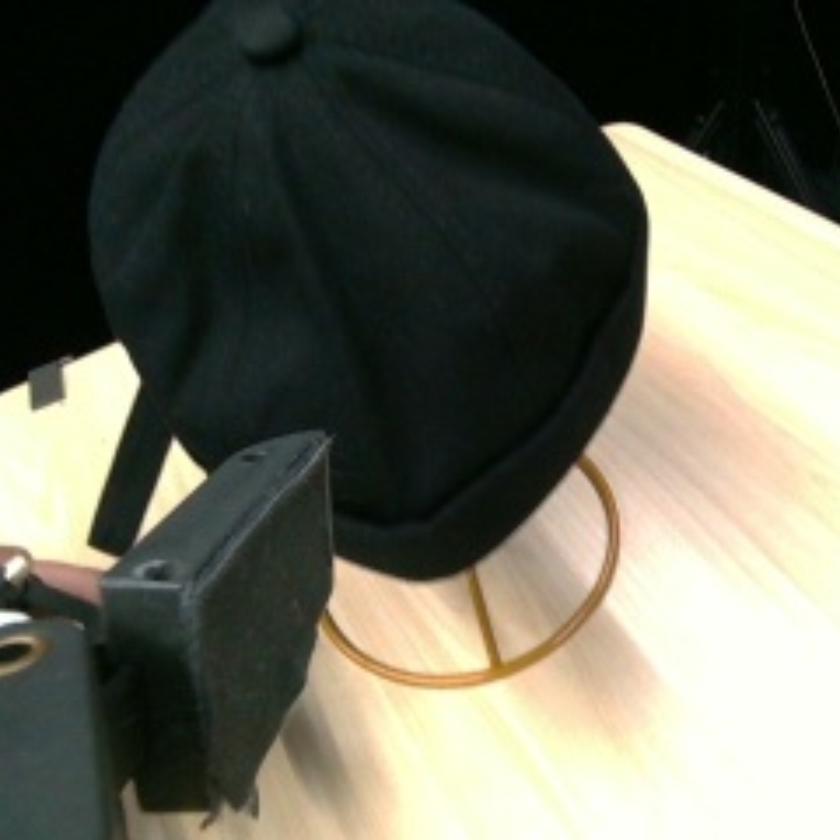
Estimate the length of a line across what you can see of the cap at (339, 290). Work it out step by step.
Real size ≈ 15.9 cm
Opposite edges: (99, 290), (645, 290)
Size in the image = 645 − 99 = 546 px
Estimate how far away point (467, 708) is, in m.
0.328
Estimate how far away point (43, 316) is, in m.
1.119
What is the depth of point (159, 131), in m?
0.202
